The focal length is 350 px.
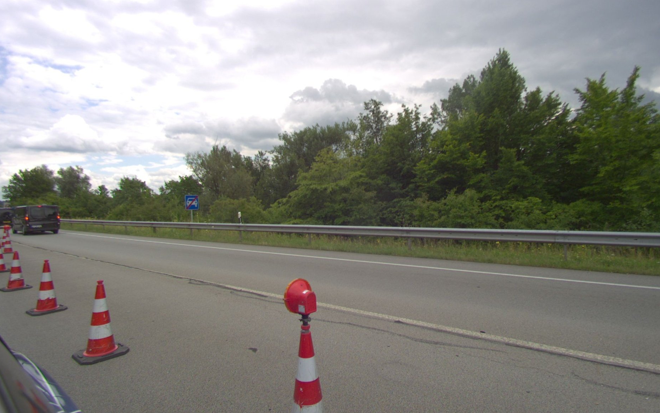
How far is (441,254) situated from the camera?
980 centimetres

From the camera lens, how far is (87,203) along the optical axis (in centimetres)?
5927

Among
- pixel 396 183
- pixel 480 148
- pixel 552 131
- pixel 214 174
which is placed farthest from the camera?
pixel 214 174

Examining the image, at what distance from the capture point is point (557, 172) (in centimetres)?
1529

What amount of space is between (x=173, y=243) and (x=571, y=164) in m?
17.8

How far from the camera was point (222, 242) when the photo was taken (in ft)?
50.9

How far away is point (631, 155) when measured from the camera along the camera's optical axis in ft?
48.0

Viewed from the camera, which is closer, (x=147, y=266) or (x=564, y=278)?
(x=564, y=278)

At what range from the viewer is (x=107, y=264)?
396 inches

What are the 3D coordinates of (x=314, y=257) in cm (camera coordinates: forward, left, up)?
(1046, 45, -147)

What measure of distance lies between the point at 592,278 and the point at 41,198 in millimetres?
83106

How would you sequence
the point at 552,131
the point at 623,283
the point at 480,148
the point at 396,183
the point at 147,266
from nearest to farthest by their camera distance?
1. the point at 623,283
2. the point at 147,266
3. the point at 552,131
4. the point at 480,148
5. the point at 396,183

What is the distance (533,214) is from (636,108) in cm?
532

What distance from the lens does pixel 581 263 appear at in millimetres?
8462

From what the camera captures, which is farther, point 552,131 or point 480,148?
point 480,148

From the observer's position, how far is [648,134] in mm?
12993

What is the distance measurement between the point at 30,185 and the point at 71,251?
71.2 m

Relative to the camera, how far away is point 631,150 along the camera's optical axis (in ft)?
40.9

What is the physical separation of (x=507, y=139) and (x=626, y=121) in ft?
17.2

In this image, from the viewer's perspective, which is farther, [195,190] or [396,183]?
[195,190]

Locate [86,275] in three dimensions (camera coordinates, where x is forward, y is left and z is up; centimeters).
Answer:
(834, 578, -158)

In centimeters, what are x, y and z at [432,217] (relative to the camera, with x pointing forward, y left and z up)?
(1421, -411, -43)

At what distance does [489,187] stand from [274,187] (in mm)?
53052
